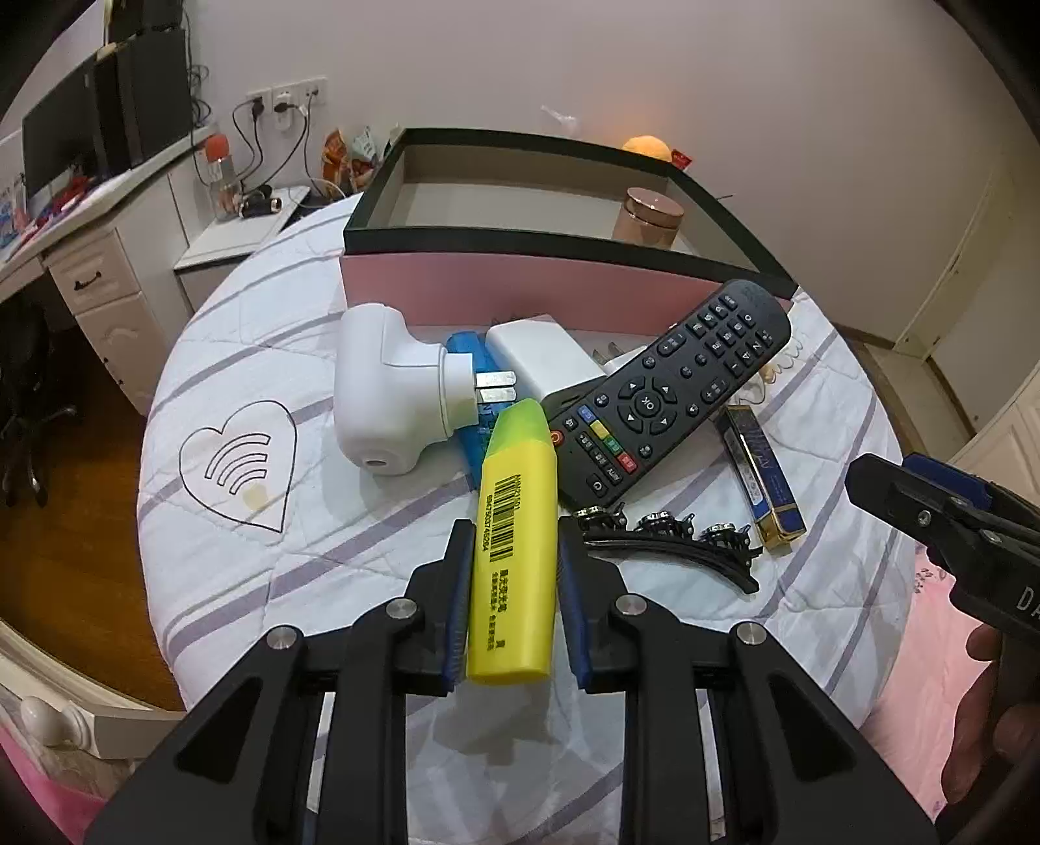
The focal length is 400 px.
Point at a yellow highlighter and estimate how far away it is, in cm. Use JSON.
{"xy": [514, 558], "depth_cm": 10.0}
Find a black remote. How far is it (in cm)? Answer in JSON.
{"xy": [641, 412], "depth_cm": 16.4}
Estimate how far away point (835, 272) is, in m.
1.387
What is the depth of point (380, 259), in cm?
18.0
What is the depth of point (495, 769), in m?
0.096
